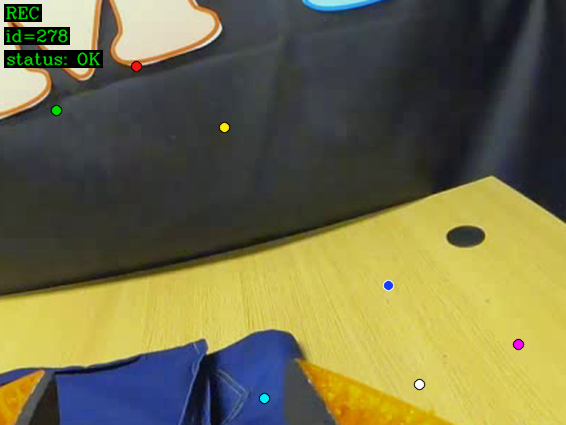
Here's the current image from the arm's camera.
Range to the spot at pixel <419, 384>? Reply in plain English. Looks like 43.4 centimetres.
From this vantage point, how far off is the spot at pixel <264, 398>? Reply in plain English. Its depth is about 40.3 centimetres.
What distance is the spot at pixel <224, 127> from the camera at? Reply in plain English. Depth: 66.0 centimetres.
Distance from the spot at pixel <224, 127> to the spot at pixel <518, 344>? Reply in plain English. I'd say 50.0 centimetres.
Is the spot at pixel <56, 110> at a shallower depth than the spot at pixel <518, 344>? No
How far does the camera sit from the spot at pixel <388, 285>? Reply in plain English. 60.7 centimetres from the camera.
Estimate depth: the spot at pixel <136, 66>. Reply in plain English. Its depth is about 60.1 centimetres.
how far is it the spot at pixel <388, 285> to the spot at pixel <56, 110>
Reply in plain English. I'd say 53.4 centimetres.
